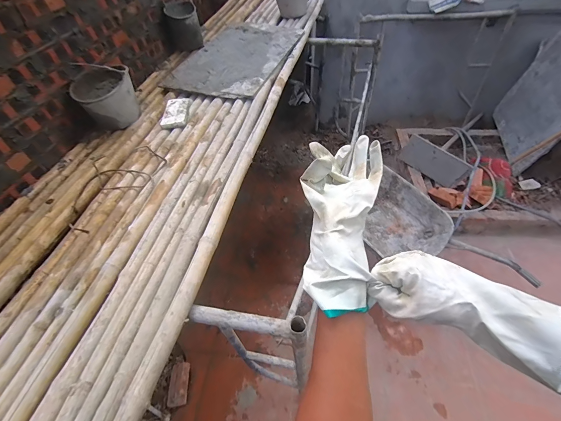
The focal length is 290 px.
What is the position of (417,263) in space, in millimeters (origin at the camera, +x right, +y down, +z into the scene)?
(170, 66, 355)

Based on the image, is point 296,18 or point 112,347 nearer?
point 112,347

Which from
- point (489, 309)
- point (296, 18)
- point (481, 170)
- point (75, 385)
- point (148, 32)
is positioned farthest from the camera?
point (481, 170)

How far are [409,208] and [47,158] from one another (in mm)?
1944

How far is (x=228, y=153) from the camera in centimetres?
109.3

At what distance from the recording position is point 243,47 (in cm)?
165.4

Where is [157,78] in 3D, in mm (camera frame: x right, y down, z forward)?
(-662, -711, 1540)

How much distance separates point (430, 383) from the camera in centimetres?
160.8

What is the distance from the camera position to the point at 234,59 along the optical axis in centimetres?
155.7

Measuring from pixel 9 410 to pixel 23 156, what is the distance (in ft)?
2.717

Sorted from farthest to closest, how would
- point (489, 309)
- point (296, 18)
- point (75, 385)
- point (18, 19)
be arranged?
1. point (296, 18)
2. point (18, 19)
3. point (75, 385)
4. point (489, 309)

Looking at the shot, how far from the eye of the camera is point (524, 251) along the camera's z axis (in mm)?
2079

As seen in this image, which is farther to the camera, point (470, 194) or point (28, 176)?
point (470, 194)

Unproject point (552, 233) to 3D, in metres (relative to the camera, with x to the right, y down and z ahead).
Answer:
(2.008, 0.171, 2.102)

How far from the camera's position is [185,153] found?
1.099 metres

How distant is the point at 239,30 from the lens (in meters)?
1.823

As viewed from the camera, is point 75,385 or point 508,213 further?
point 508,213

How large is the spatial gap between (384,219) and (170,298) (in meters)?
1.511

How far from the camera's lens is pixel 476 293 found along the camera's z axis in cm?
33.7

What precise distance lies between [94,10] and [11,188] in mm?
811

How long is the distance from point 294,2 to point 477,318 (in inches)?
90.49

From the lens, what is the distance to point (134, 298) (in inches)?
28.99

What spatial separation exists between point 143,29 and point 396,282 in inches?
69.49
